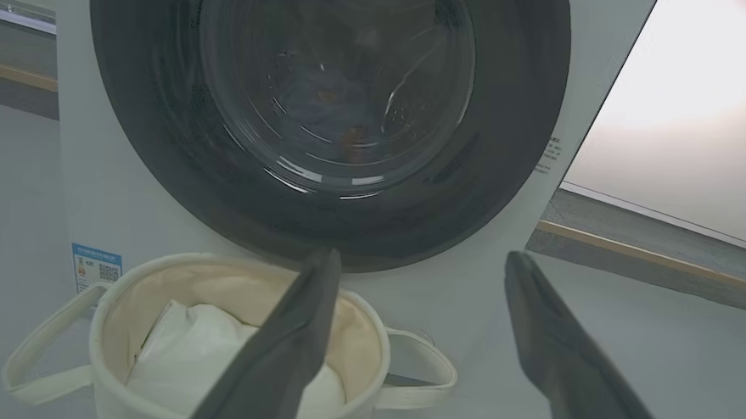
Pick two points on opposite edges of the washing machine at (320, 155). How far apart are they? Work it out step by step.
Actual size ≈ 62.1 cm
Edges: (61, 155), (573, 155)
Apparent size = 573 - 61 = 512 px
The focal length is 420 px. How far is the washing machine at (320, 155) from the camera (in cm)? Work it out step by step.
Depth = focal length * actual size / apparent size = 420 * 62.1 / 512 = 50.9 cm
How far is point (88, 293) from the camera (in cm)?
46.1
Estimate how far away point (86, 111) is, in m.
0.46
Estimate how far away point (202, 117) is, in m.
0.47
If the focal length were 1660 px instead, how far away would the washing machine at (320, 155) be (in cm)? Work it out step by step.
Depth = focal length * actual size / apparent size = 1660 * 62.1 / 512 = 201.3 cm
